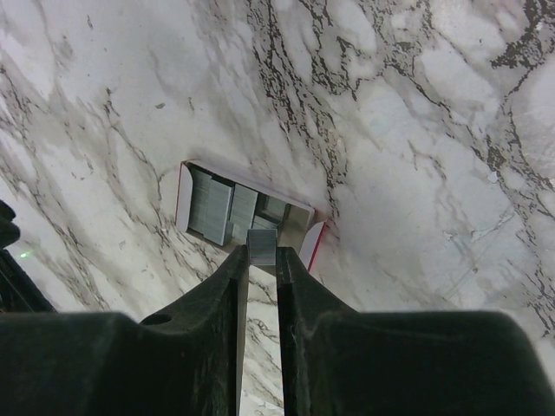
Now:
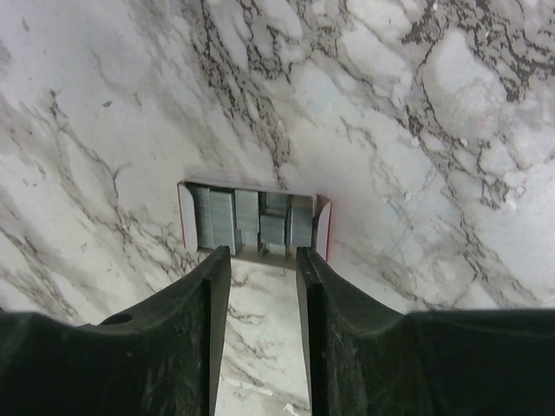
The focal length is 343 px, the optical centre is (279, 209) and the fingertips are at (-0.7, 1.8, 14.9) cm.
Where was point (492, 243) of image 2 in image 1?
out of view
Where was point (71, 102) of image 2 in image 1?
[125, 101]
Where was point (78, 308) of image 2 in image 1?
[110, 302]
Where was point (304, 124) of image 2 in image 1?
[367, 145]
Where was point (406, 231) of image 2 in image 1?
[468, 273]
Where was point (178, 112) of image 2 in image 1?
[231, 120]
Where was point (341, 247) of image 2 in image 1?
[392, 281]
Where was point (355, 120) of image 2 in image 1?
[425, 146]
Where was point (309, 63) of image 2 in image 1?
[379, 80]
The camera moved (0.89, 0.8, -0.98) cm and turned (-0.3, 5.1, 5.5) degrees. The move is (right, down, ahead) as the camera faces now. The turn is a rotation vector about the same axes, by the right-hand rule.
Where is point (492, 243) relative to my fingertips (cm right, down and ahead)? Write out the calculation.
In image 1: out of view, so can't triangulate
Depth ≈ 14.2 cm
Right of the camera = (x - centre x) * depth / focal length = (492 - 279) * 14.2 / 343 = 8.8 cm
Down from the camera = (y - centre y) * depth / focal length = (243 - 209) * 14.2 / 343 = 1.4 cm
From the fingertips = (right, down, depth) - fingertips = (8.8, 1.4, 14.2) - (-0.7, 1.8, 14.9) = (9.5, -0.4, -0.7) cm
Between the fingers? no
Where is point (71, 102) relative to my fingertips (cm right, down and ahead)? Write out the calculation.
In image 1: (125, 101)
Lens distortion: small
Without the rotation = (125, 101) rotated by (0.3, -5.1, -5.5) degrees = (76, 111)
Disparity in y = 111 - 102 = 9 px, too small to triangulate
Depth ≈ 18.1 cm
Right of the camera = (x - centre x) * depth / focal length = (71 - 279) * 18.1 / 343 = -11.0 cm
Down from the camera = (y - centre y) * depth / focal length = (102 - 209) * 18.1 / 343 = -5.6 cm
From the fingertips = (right, down, depth) - fingertips = (-11.0, -5.6, 18.1) - (-0.7, 1.8, 14.9) = (-10.3, -7.4, 3.2) cm
Between the fingers? no
